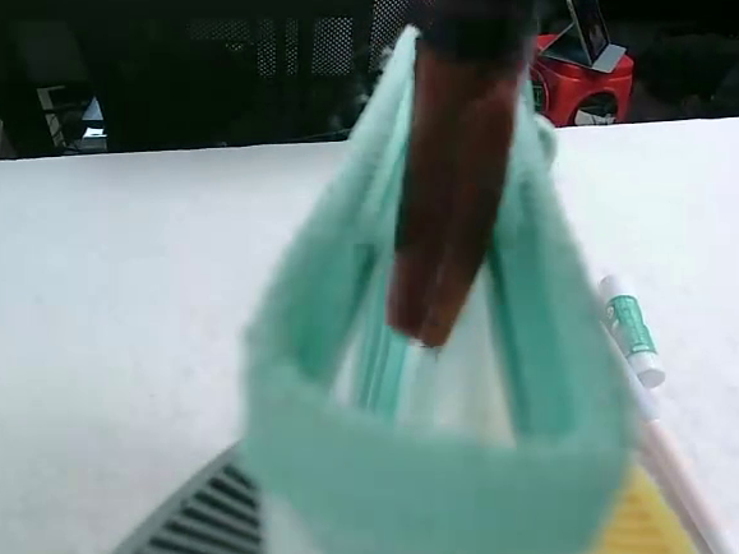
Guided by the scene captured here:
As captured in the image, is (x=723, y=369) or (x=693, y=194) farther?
(x=693, y=194)

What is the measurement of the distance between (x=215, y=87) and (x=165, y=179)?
22.1cm

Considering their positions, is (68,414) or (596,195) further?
(596,195)

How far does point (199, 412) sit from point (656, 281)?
0.29m

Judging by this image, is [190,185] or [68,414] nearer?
[68,414]

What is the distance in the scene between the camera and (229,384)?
11.81 inches

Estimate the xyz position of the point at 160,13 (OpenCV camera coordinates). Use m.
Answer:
(-0.195, -0.246, 0.547)

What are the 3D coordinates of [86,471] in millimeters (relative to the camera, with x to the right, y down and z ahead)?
(-129, 89, 263)

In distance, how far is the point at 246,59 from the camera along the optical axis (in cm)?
58.8

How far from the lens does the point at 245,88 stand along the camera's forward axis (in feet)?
2.01

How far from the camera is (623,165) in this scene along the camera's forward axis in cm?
47.0

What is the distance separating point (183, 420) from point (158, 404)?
1.7 centimetres

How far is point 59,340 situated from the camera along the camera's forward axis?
318mm

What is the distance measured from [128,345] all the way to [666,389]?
0.29 meters

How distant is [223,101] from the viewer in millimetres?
621

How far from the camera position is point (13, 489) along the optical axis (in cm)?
25.5

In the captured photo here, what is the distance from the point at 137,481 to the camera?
0.26m

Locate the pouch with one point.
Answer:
[438,490]
